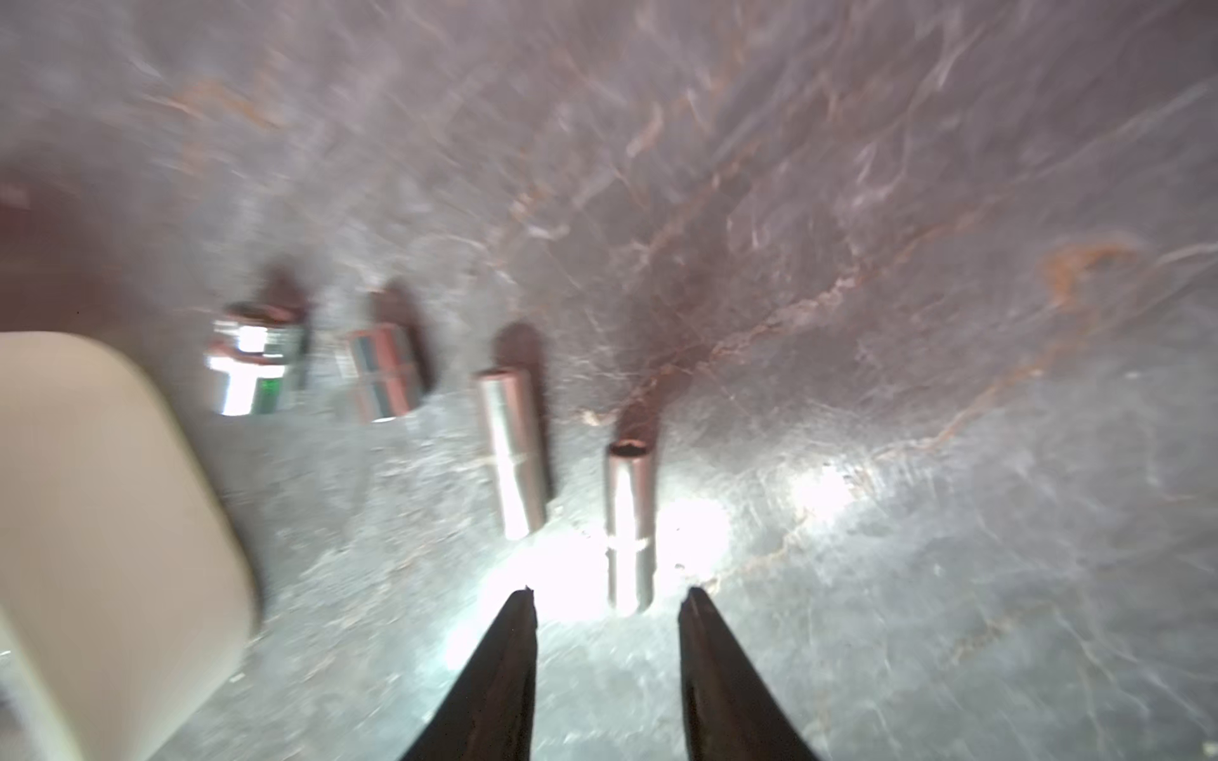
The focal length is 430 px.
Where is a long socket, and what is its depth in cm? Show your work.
Pixel: (629, 521)
Edges: (629, 439), (631, 614)
Apparent size = sqrt((631 - 629)**2 + (614 - 439)**2) = 175 px
Physical size ~ 5.1 cm
Distance = focal length * physical size / apparent size = 430 * 5.1 / 175 = 12.5 cm
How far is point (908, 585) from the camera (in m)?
0.127
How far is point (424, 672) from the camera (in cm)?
16.9
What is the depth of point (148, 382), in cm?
16.4
